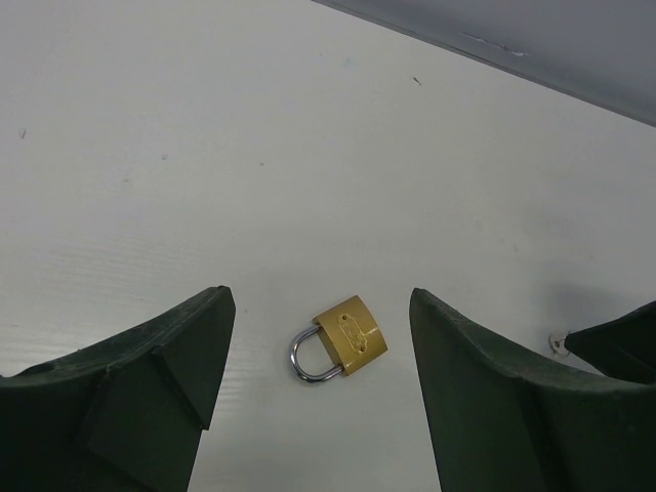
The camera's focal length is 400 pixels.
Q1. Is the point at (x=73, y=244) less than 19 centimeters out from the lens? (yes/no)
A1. no

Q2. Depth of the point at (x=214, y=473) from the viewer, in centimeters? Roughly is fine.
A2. Roughly 24 centimeters.

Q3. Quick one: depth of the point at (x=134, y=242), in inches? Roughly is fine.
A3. Roughly 11 inches from the viewpoint.

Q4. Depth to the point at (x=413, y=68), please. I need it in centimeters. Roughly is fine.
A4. Roughly 46 centimeters from the viewpoint.

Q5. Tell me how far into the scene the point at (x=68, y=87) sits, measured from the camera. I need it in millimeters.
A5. Looks like 299 millimeters.

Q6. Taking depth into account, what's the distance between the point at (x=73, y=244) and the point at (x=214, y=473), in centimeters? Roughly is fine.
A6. I get 17 centimeters.

